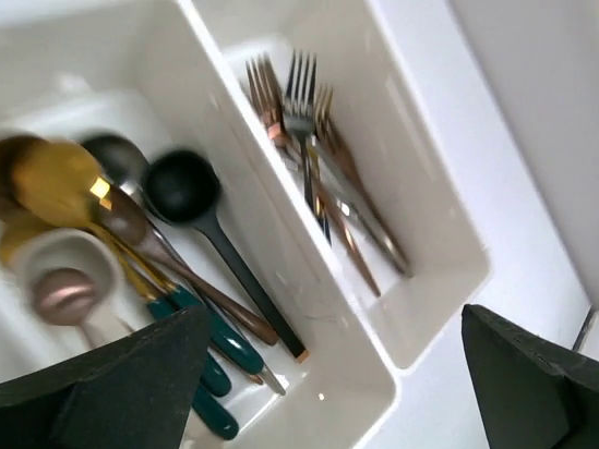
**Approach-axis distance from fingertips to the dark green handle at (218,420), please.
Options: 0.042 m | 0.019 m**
0.019 m

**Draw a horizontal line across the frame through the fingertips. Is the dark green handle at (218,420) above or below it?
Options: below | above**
below

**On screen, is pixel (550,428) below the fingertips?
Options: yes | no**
yes

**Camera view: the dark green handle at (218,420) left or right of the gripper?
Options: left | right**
left

